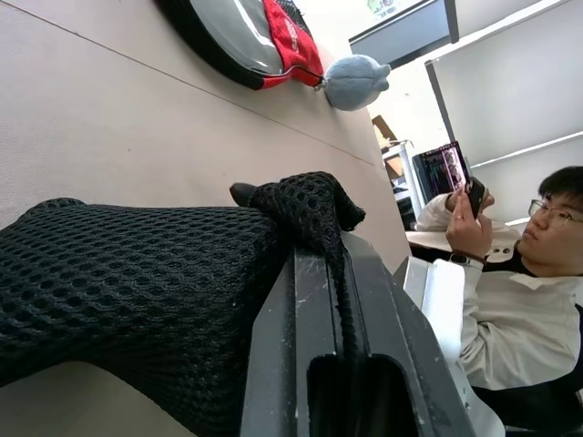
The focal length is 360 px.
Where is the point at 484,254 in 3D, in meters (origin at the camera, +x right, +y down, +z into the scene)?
(0.425, 0.075, 0.788)

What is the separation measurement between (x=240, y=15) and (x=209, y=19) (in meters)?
0.058

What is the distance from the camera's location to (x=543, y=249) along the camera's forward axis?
32.74 inches

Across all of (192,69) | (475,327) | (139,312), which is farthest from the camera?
(475,327)

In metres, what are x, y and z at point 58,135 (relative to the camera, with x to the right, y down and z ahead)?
(-0.100, -0.037, 0.151)

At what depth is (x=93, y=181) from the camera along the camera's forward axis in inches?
6.28

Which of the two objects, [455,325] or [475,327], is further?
[475,327]

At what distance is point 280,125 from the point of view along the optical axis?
0.349 m

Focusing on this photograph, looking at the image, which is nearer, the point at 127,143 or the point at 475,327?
the point at 127,143

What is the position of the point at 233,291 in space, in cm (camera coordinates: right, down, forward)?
(-1.2, 1.5, 7.6)

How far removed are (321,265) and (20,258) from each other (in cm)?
7.7

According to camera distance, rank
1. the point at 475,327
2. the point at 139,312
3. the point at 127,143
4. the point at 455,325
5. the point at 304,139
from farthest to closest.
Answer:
the point at 475,327, the point at 304,139, the point at 127,143, the point at 455,325, the point at 139,312

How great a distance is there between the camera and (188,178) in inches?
8.43

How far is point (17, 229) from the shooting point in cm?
10.4

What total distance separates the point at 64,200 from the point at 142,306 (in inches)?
3.15

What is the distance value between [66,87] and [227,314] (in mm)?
148

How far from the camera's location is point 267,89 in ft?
1.132

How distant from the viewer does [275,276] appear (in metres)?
0.086

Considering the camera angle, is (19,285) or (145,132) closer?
(19,285)

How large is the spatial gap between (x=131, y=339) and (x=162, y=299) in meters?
0.011

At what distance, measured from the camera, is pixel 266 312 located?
0.066 metres

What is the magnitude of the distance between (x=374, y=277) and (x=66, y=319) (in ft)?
0.219

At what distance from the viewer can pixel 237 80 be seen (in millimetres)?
294
